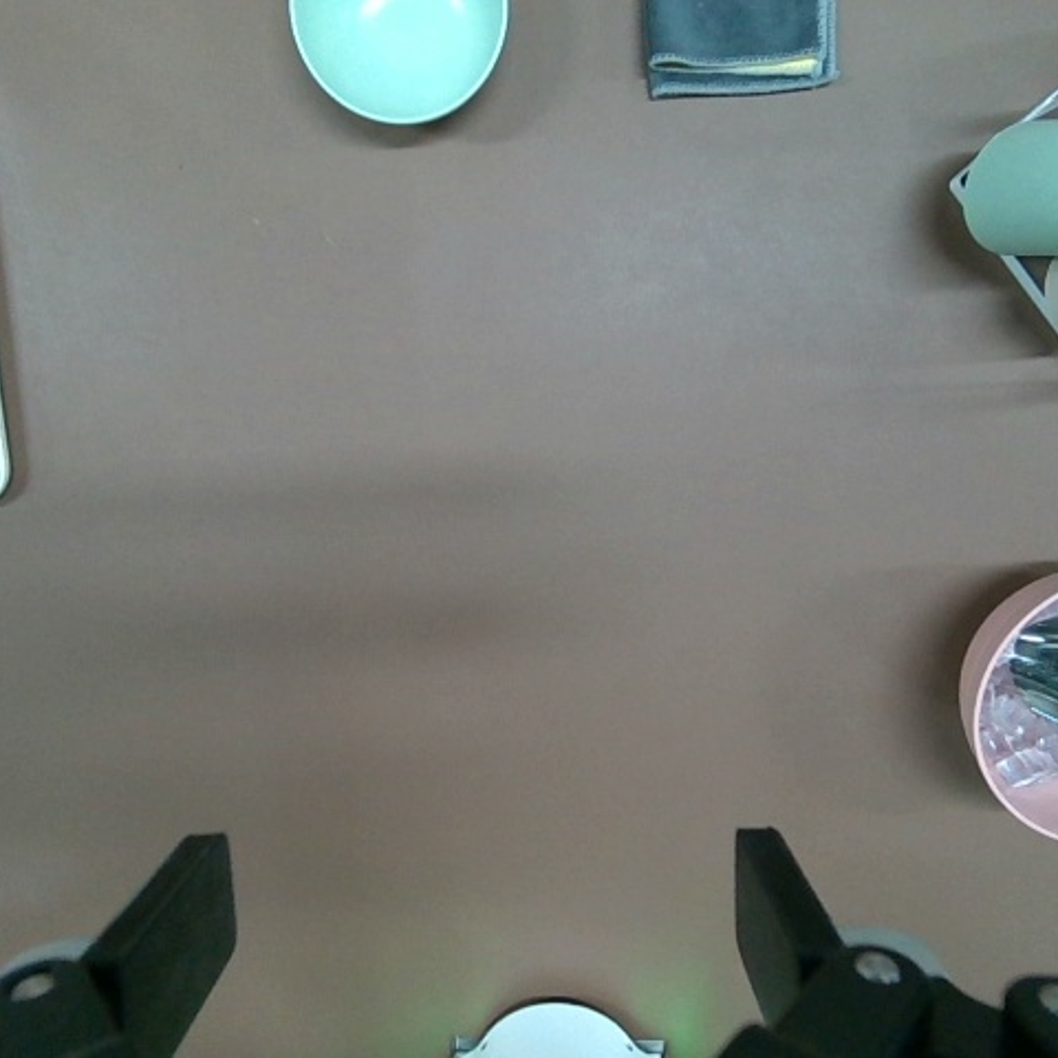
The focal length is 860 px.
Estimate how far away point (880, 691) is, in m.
0.653
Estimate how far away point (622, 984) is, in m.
0.716
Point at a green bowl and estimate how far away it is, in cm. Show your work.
Position in the image: (397, 60)
Endpoints: (305, 62), (494, 62)
Size in pixels = 494 - 305 = 189 px
True size ≈ 12.2 cm
Distance = focal length × true size / size in pixels = 860 × 12.2 / 189 = 55.5 cm
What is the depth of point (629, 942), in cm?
70.8
